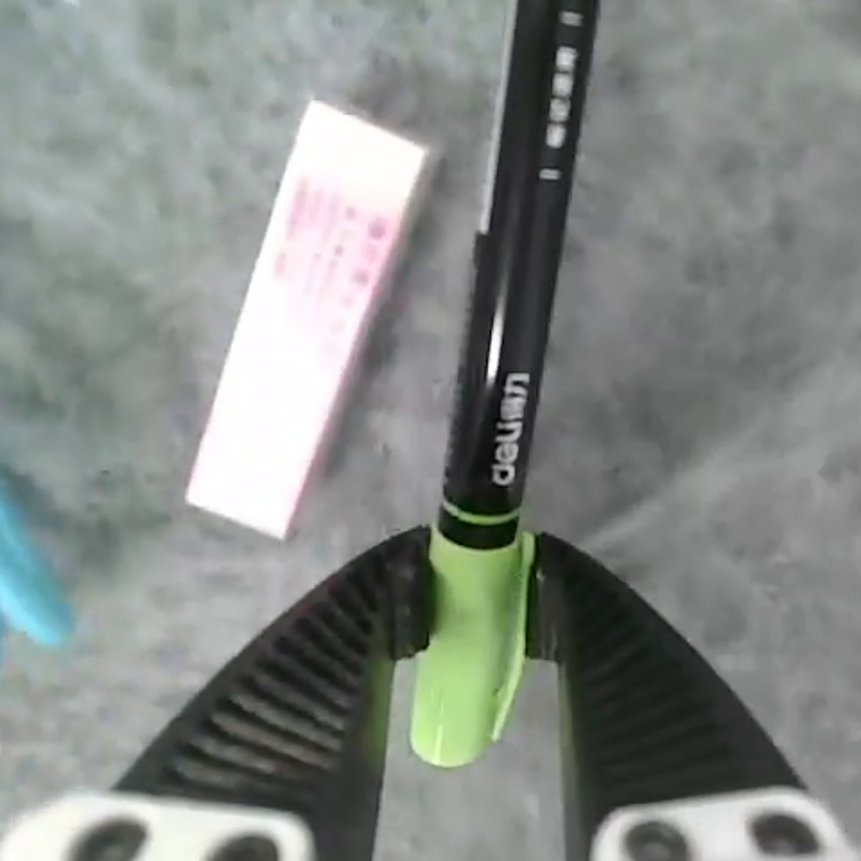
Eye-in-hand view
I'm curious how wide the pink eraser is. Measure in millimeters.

17mm

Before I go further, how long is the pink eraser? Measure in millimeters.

60mm

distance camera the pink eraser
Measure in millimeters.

111mm

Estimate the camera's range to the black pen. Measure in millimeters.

100mm

